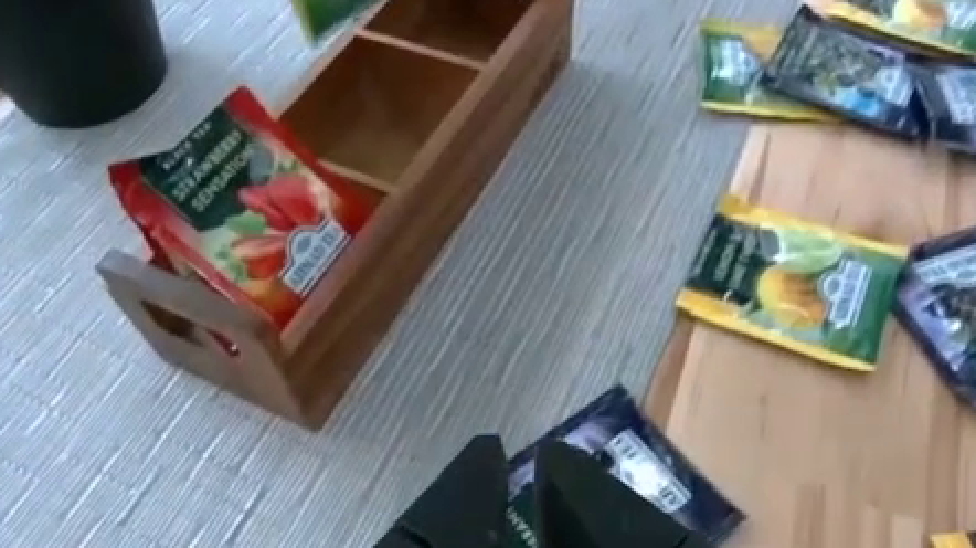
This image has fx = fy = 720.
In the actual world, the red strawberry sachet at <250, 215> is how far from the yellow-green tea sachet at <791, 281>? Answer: 0.213 metres.
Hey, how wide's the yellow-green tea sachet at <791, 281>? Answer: 0.076 metres.
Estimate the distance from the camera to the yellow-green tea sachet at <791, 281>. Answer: 0.290 metres.
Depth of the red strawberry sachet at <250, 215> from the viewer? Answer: 0.253 metres.
